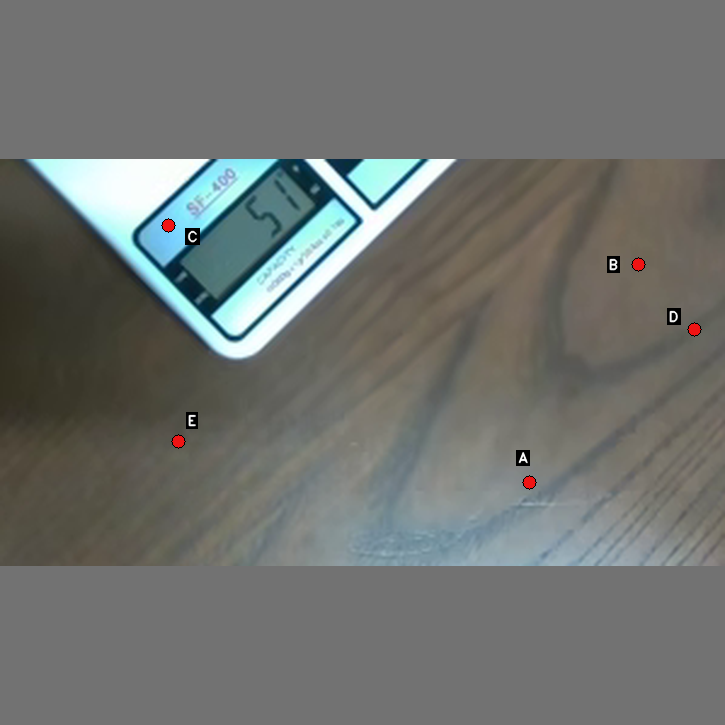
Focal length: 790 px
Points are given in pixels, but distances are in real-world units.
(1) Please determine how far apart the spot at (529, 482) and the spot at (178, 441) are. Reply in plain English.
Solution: Taking depth into account, the spot at (529, 482) and the spot at (178, 441) are 13.5 cm apart.
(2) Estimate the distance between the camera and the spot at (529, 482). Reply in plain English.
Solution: The image puts the spot at (529, 482) at a depth of 30.9 cm.
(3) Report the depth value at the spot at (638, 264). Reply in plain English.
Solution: The spot at (638, 264) appears at a camera distance of 32.8 cm.
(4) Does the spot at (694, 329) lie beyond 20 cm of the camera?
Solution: yes
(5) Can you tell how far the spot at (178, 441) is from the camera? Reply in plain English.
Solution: From where the picture was taken, the spot at (178, 441) is about 29.3 cm away.
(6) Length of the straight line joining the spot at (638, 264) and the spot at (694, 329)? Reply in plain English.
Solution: From the spot at (638, 264) to the spot at (694, 329) it is 3.4 cm.
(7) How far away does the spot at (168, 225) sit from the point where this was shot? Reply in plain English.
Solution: From the lens, the spot at (168, 225) is about 28.2 cm away.
